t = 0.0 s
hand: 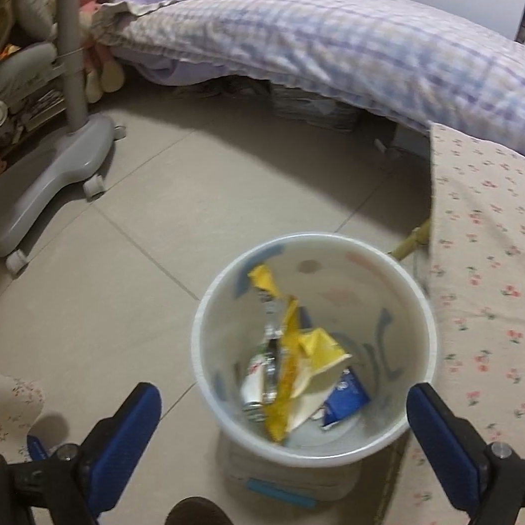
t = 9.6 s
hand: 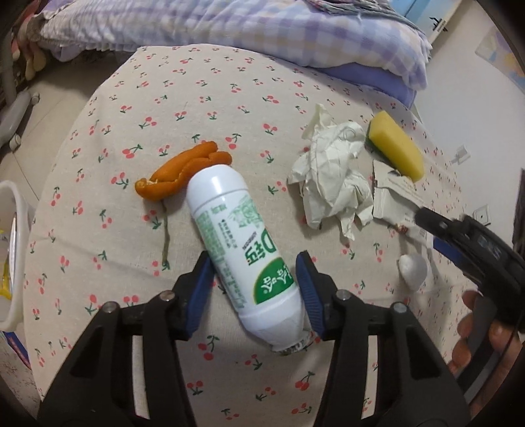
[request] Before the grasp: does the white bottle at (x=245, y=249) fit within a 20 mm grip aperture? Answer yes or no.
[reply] no
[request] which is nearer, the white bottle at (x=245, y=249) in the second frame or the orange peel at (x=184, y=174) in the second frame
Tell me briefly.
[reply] Should be the white bottle.
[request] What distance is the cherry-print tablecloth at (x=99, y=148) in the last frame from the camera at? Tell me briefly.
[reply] Its depth is about 136 mm.
